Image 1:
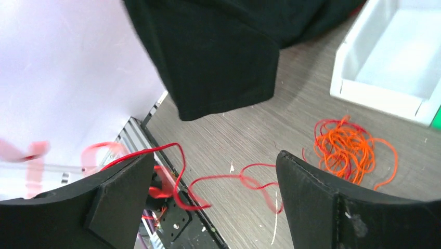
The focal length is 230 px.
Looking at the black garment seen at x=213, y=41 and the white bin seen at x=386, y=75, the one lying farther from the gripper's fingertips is the white bin.
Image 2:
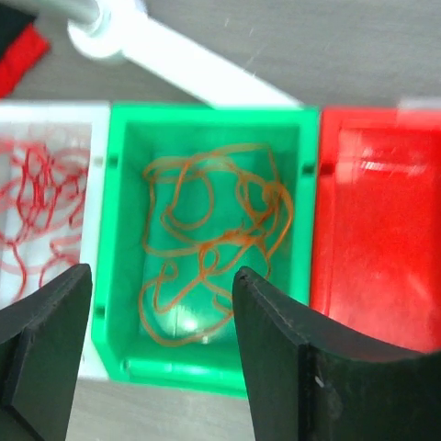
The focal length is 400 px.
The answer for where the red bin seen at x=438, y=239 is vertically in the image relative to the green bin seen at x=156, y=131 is down.
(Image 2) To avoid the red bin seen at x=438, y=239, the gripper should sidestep left.
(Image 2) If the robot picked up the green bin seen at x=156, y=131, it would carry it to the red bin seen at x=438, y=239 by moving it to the right in the frame.
